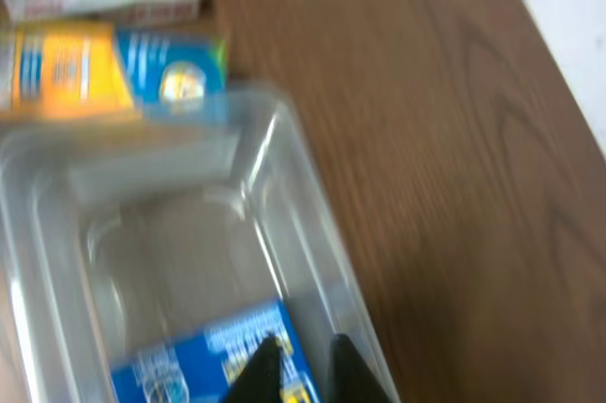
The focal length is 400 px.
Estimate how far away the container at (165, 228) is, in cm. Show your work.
Real size ≈ 20.7 cm
Edges: (11, 297), (342, 243)
Size in the image = √((342 − 11)² + (297 − 243)²) = 335 px
Depth = focal length × real size / size in the image = 400 × 20.7 / 335 = 24.7 cm
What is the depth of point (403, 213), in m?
0.32
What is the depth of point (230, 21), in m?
0.32
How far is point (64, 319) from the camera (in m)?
0.23
